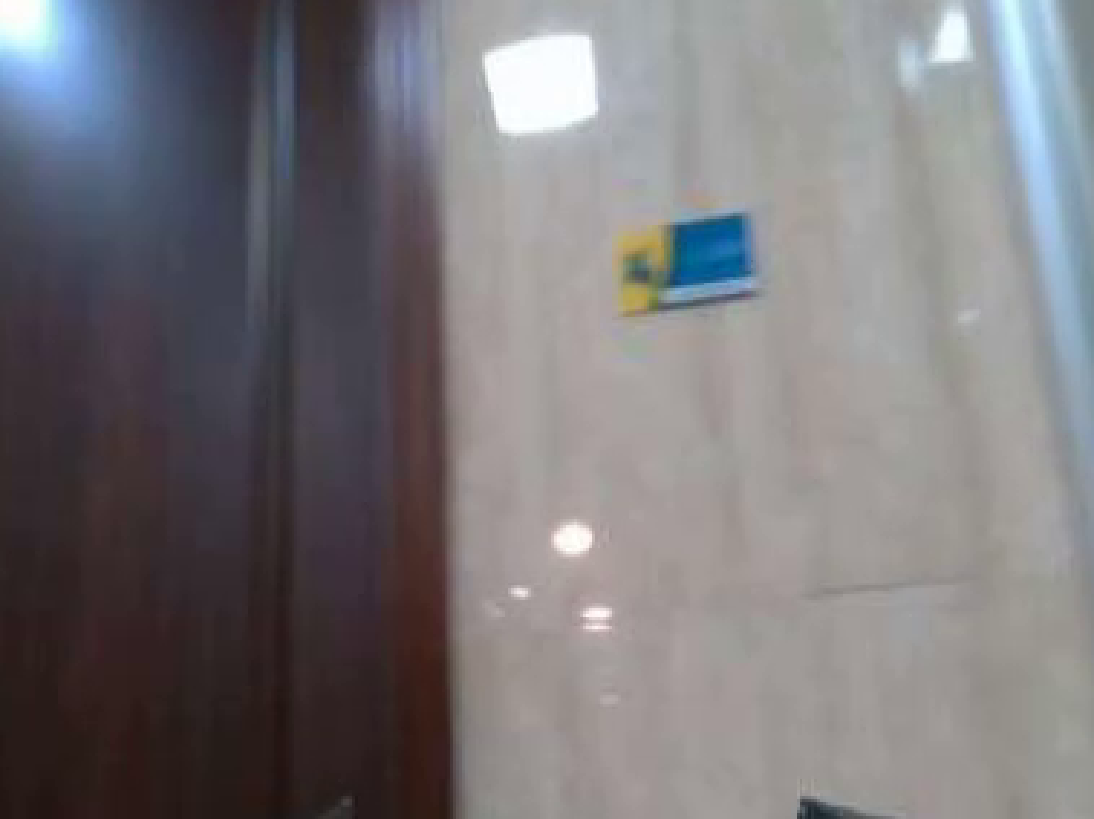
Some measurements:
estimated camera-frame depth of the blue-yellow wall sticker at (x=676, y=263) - 82 cm.
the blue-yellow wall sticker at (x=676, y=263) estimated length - 11 cm.
